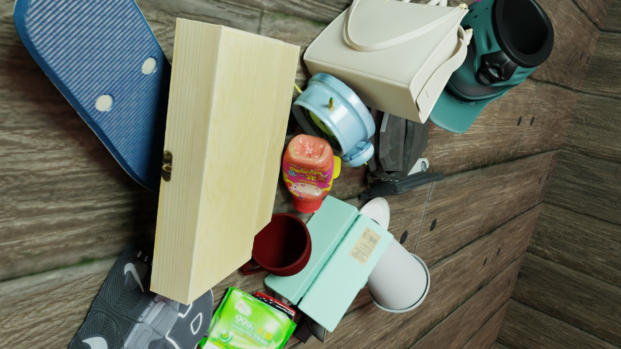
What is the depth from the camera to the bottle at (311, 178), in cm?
64.2
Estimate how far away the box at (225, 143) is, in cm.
49.2
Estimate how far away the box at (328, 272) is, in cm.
71.2
